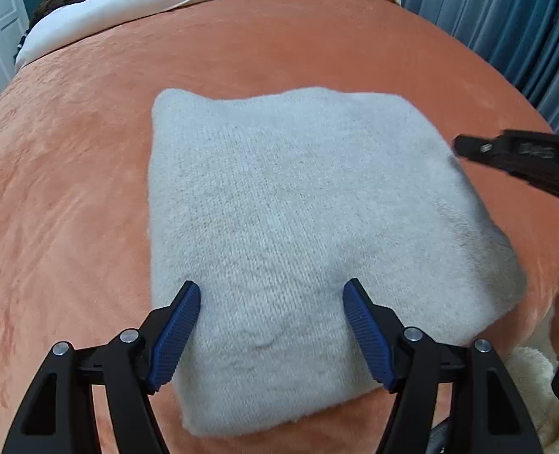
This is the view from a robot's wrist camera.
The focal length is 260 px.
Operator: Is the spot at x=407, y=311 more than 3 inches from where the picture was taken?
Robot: yes
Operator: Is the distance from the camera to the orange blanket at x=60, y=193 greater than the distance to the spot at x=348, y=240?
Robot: yes
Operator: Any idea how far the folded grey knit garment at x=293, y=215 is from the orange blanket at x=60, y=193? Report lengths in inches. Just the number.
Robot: 10.4
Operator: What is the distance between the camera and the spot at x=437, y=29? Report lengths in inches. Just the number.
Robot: 27.4
